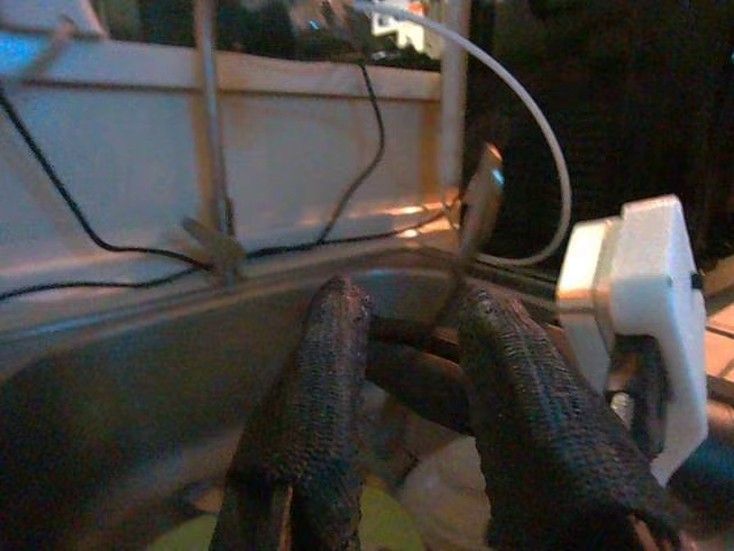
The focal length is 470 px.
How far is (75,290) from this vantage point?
0.452 metres

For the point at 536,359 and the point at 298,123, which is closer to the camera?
the point at 536,359

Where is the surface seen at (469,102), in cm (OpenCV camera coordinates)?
(12.4, -21.6, 57.1)

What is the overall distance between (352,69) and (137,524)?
20.98 inches

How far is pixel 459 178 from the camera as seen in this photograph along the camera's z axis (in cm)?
61.1

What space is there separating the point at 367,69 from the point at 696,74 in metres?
0.360

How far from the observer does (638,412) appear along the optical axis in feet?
0.301

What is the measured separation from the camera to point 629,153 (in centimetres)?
44.7

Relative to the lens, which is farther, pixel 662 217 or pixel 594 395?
pixel 662 217

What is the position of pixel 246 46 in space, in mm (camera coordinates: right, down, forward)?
(-129, -240, 479)

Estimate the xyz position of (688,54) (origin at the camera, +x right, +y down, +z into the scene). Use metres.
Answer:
(0.278, -0.194, 0.399)

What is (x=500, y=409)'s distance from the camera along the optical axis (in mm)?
72

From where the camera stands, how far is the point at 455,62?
581 millimetres

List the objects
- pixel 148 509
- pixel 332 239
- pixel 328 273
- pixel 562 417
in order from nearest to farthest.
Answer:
pixel 562 417 < pixel 148 509 < pixel 328 273 < pixel 332 239

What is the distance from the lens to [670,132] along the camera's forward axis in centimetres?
42.1

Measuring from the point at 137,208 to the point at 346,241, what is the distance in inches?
10.72

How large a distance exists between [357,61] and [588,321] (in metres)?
0.540

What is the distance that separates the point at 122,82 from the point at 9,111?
113 mm

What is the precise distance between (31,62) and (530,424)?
477mm

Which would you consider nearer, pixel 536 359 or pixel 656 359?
pixel 536 359

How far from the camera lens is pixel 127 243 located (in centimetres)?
47.8

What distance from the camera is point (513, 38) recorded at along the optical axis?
0.511 meters

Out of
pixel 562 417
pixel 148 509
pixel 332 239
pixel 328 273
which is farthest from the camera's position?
pixel 332 239
